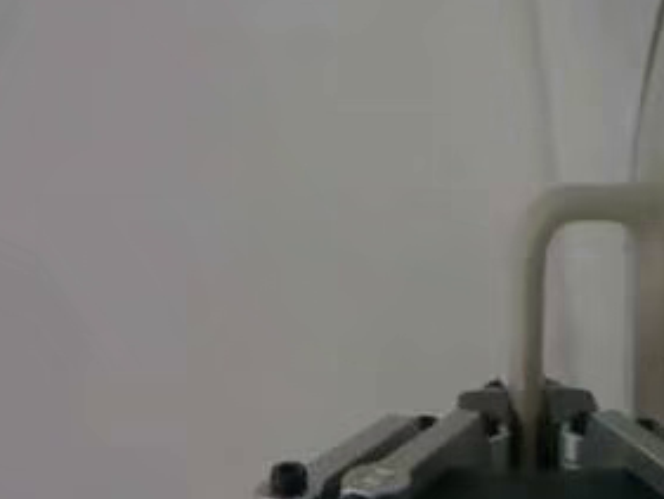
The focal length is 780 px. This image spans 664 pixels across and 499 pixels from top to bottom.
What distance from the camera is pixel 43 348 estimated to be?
2.008ft

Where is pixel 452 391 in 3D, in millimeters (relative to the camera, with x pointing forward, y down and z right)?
(573, 104, 90)

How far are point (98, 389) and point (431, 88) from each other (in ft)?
1.06

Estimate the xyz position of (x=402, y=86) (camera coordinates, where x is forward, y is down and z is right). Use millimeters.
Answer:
(577, -122, 54)

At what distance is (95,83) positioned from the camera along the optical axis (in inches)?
23.92

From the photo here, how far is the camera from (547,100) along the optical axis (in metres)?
0.56

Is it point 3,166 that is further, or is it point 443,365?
point 3,166

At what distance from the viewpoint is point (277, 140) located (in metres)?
0.59

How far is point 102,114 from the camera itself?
607 millimetres

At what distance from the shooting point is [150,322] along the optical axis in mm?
602

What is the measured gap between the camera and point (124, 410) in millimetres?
604

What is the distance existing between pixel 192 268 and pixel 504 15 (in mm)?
297

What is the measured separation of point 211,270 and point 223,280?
0.01 meters

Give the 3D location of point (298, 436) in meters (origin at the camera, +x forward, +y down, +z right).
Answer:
(0.587, 0.134, -0.021)

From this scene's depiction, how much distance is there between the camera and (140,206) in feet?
1.98

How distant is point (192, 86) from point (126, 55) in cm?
5.3

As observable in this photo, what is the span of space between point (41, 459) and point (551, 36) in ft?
1.56

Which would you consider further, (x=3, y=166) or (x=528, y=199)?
(x=3, y=166)

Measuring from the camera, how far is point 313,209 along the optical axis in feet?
1.92

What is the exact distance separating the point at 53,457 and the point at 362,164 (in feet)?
0.99
